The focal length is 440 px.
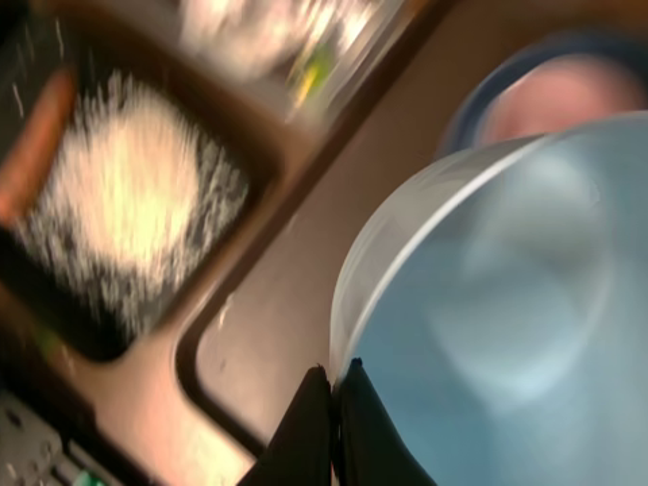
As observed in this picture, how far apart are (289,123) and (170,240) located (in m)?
0.132

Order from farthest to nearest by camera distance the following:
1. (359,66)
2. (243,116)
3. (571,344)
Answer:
(243,116) → (359,66) → (571,344)

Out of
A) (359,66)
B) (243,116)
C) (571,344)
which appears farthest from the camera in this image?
(243,116)

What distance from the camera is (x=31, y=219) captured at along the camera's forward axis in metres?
0.365

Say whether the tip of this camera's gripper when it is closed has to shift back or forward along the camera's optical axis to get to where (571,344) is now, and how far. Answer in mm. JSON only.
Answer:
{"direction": "forward", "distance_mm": 52}

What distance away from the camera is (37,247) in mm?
364

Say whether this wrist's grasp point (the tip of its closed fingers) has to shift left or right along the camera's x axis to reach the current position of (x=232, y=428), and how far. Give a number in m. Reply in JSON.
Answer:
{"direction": "left", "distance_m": 0.071}

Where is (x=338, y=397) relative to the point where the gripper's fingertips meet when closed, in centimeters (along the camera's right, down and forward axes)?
(0.3, -0.6, -1.5)

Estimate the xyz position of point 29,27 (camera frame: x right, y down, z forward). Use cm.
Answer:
(-24.9, -18.2, 36.5)

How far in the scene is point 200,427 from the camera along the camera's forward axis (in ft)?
1.144

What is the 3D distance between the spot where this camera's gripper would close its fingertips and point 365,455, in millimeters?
34

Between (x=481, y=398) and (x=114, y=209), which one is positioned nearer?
(x=481, y=398)

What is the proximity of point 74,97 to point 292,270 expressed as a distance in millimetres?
230

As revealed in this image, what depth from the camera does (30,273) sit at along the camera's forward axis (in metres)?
0.365

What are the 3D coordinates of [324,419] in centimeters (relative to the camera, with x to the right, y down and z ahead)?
(0.0, 2.9, 7.2)

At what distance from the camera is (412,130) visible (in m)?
0.327

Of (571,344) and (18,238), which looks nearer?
(571,344)

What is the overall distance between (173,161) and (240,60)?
0.311ft

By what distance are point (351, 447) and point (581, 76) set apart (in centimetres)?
32.4

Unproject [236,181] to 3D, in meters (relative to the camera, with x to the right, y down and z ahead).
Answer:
(-0.068, -0.048, 0.343)

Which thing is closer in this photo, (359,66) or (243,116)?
(359,66)

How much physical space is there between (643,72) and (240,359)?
0.352m

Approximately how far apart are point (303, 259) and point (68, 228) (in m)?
0.199

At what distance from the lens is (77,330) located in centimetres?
36.1

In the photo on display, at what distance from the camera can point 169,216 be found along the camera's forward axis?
0.349m

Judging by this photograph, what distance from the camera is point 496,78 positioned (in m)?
0.276

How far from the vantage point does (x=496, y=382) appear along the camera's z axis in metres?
0.149
